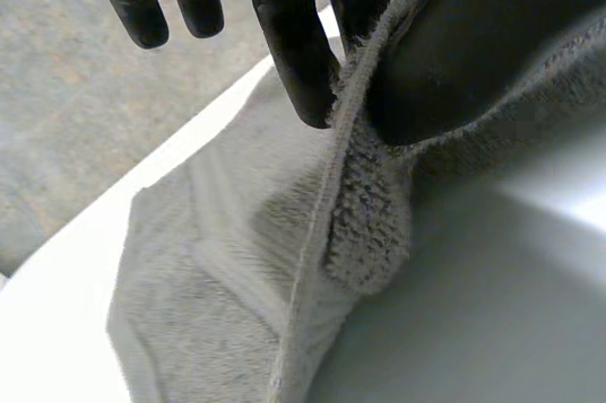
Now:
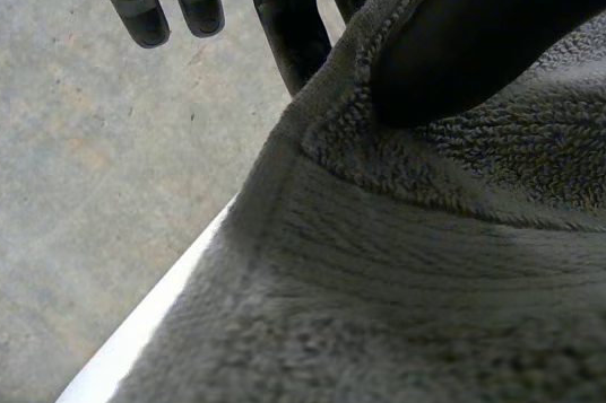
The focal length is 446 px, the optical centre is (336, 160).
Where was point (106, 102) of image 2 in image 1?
[85, 28]
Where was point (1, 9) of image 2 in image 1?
out of view
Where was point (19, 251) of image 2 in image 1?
[4, 140]
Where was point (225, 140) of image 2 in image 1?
[184, 75]
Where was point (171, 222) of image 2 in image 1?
[131, 136]
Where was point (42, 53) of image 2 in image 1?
out of view
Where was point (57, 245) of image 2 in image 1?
[35, 140]
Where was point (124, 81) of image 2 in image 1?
[102, 13]
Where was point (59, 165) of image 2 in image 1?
[41, 75]
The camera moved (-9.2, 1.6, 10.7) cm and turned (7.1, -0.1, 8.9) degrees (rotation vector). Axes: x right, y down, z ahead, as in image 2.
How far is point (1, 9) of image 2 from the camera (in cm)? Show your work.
In image 1: out of view, so can't triangulate
Estimated depth ≈ 43.4 cm
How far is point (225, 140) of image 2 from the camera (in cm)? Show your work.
In image 1: (184, 75)
Lens distortion: small
Corrected for the turn = (184, 75) rotated by (-7.1, 0.1, -8.9) degrees = (180, 155)
Shift in x = 180 − 225 = -45 px
Pixels from centre = 180 − 336 = -156 px
Depth = (focal length × move right − pixels from centre × move ahead) ÷ shift = (446 × (-9.2) − (-156) × 10.7) ÷ (-45) = (-4103.2 − (-1669.2)) ÷ (-45) = -2434 ÷ (-45) = 54.1 cm
